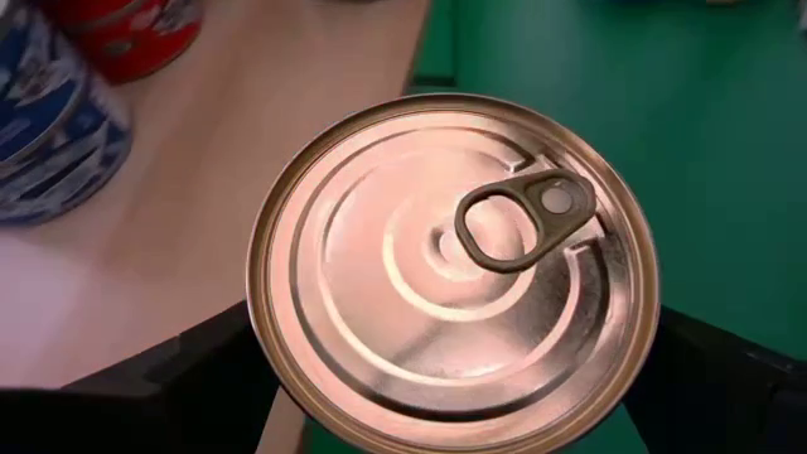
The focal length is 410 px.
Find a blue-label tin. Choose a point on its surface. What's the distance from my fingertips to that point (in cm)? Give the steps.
Where the fingertips would meet: at (444, 302), depth: about 11.0 cm
Blue-label tin: at (82, 153), depth: about 17.4 cm
Forward = object depth - fingertip depth = 17.4 - 11.0 = 6.4 cm
Right of the fingertips: about -15.0 cm
Down from the fingertips: about -5.3 cm
Distance = sqrt(forward^2 + right^2 + down^2) = sqrt(6.4^2 + (-15.0)^2 + (-5.3)^2) = 17.1 cm
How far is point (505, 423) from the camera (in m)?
0.071
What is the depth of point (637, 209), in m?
0.083
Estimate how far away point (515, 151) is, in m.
0.093
